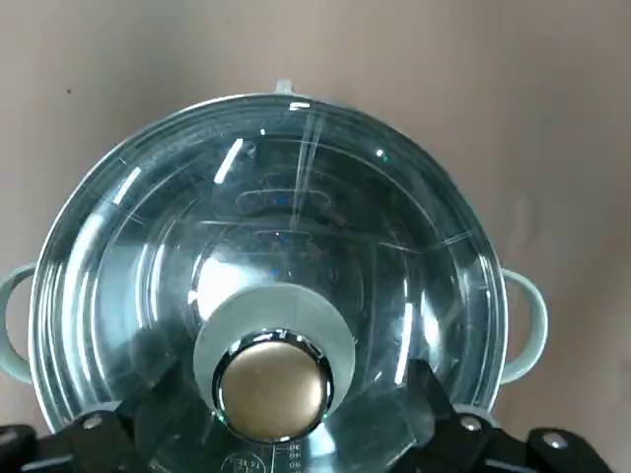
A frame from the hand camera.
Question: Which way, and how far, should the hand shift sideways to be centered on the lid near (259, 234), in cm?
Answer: left by 2.4 cm

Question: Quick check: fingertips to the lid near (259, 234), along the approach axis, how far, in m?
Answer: about 0.061 m

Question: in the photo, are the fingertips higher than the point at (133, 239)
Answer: no

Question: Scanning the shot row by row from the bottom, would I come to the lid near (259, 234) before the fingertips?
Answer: no

